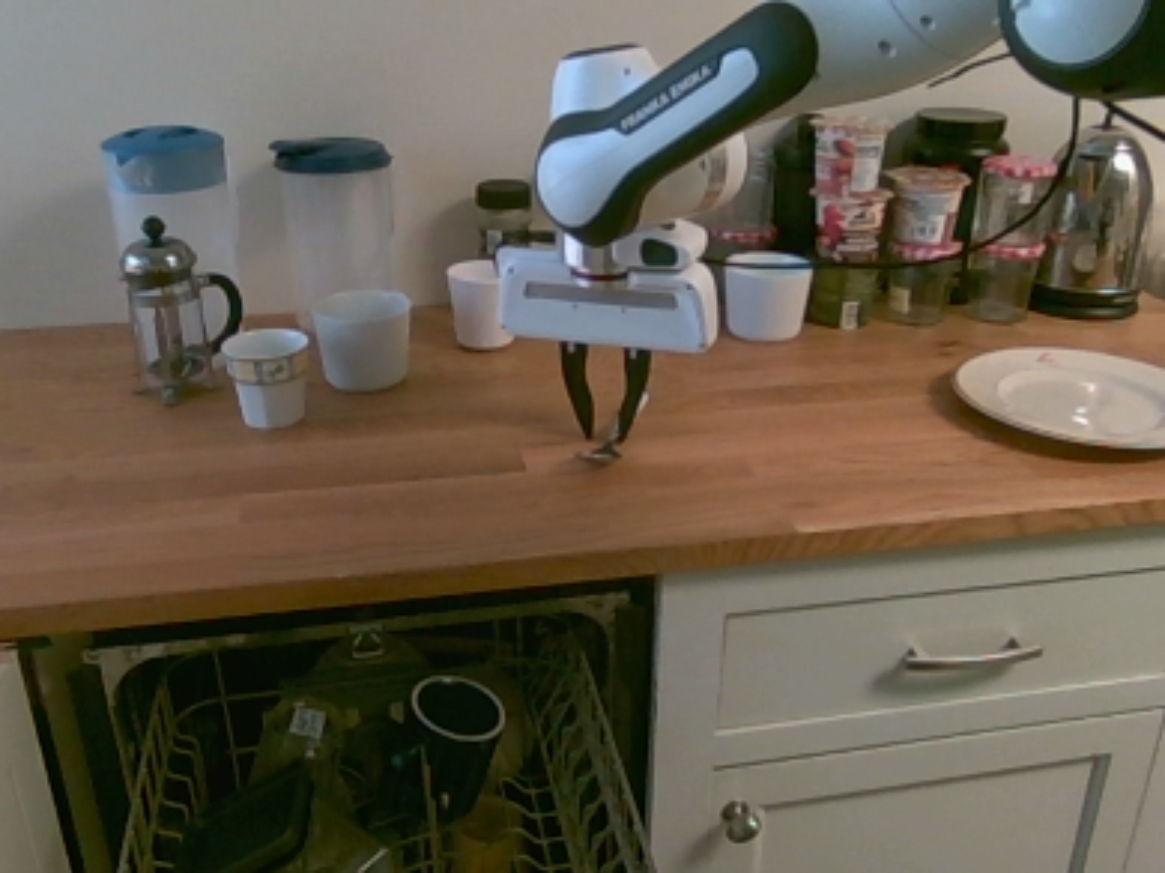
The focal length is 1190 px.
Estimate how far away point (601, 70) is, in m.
0.943
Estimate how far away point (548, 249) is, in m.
1.063
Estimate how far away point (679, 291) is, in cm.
101.6
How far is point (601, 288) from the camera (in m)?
1.047
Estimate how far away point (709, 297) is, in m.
1.024
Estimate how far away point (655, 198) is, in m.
0.873
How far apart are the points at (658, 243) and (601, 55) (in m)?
0.157
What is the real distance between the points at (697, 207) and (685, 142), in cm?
13.2
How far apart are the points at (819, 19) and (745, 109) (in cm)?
6.9
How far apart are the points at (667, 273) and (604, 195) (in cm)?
17.0
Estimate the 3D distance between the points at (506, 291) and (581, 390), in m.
0.114
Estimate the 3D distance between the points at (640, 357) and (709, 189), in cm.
19.5
